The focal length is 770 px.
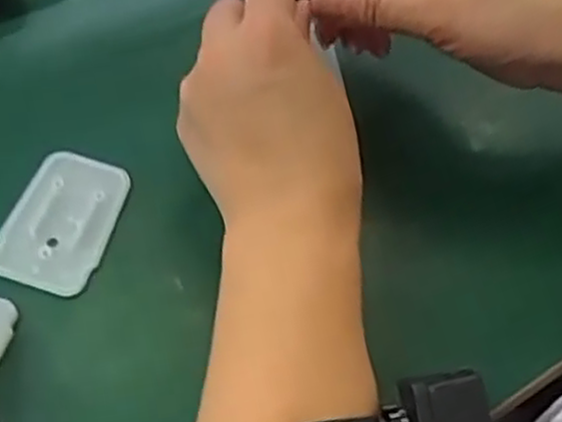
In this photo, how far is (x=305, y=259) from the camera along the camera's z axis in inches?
10.93

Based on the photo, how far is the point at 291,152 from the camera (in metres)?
0.286

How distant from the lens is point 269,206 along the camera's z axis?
286 millimetres

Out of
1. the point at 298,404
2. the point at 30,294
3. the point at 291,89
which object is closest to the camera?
the point at 298,404

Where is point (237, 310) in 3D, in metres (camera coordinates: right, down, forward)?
(-0.016, 0.036, 0.278)

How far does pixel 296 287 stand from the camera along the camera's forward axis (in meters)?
0.273

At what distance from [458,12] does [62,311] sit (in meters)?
0.208

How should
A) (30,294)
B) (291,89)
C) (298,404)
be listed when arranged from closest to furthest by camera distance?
(298,404)
(291,89)
(30,294)

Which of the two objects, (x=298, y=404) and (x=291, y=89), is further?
(x=291, y=89)

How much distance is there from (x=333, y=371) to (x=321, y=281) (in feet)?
0.108

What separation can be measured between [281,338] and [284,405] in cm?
2.3

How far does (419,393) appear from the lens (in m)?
0.277

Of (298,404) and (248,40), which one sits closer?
(298,404)

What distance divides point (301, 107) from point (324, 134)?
0.013 m

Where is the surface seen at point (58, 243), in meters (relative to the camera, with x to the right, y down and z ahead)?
(-0.099, 0.015, 0.336)

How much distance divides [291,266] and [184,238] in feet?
0.292

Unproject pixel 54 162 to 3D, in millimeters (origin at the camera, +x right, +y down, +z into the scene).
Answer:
(-106, -23, 355)

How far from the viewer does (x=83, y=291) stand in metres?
0.327

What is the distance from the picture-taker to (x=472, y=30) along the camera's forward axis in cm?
32.7

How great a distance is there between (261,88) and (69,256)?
0.386ft

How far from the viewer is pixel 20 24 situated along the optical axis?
1.320ft

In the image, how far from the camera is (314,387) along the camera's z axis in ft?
0.838

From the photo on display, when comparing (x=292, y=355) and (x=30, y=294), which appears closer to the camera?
(x=292, y=355)
